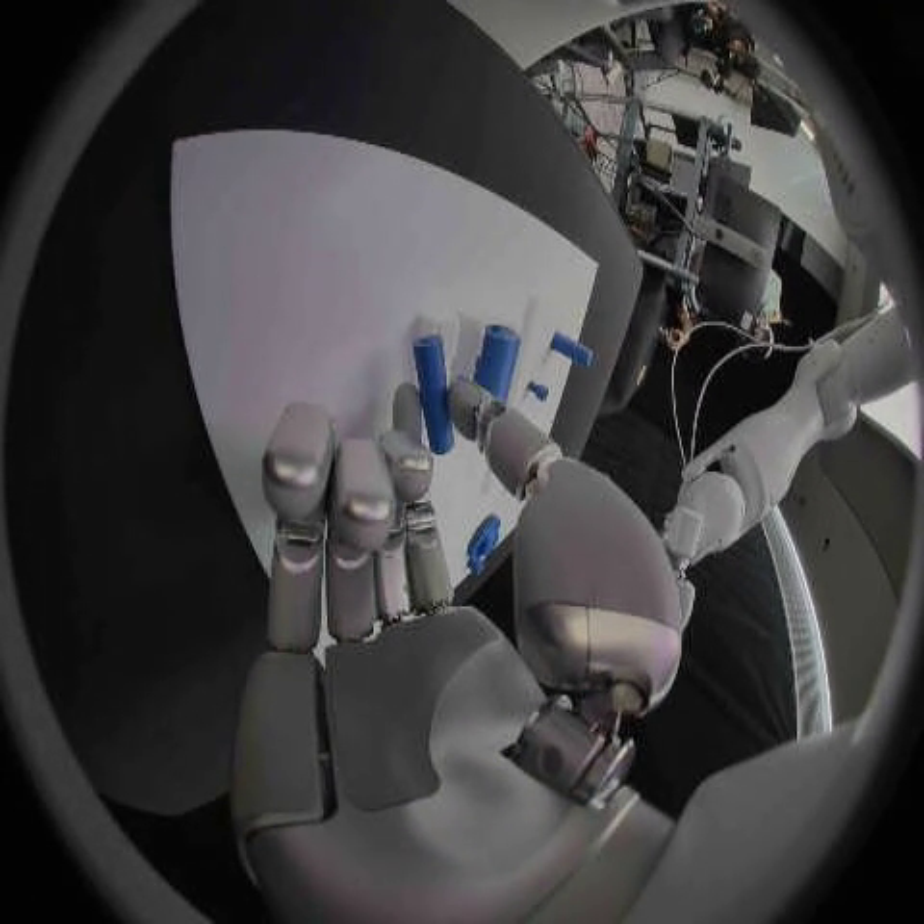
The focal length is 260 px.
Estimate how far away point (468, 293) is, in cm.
14.6
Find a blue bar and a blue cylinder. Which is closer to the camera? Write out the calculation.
Blue bar: pixel (578, 355), depth ~ 22.3 cm
Blue cylinder: pixel (495, 366), depth ~ 15.7 cm
Depths: 15.7 < 22.3
Closer: blue cylinder
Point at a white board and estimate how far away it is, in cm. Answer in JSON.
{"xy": [307, 268], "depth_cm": 8.2}
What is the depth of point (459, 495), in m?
0.25
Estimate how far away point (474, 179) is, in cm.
11.1
